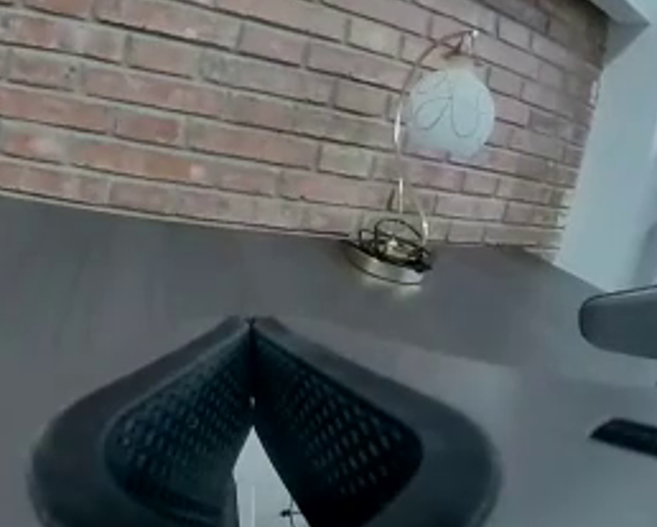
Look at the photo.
In terms of distance to the camera, between the point at (6, 141) and the point at (90, 370) the larger belongs to the point at (6, 141).
The camera sees the point at (370, 426) at a depth of 8.1 cm.
The point at (604, 179) is at a depth of 100.8 cm.
As far as I can tell, the point at (423, 85) is 52.8 cm from the camera.
For the point at (31, 217) versus the point at (350, 411), closer to the camera is the point at (350, 411).
The point at (6, 141) and the point at (604, 179) are 140.4 cm apart.
